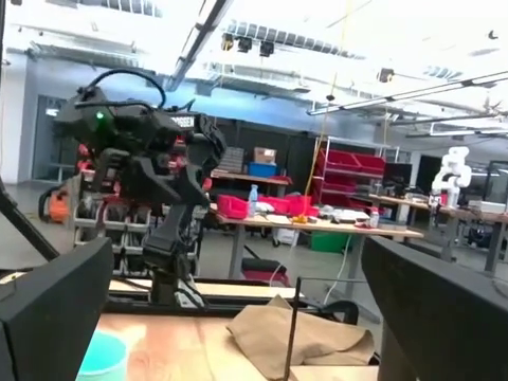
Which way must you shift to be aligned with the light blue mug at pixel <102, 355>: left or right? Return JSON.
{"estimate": "left"}
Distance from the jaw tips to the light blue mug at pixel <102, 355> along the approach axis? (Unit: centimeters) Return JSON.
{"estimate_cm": 22.9}
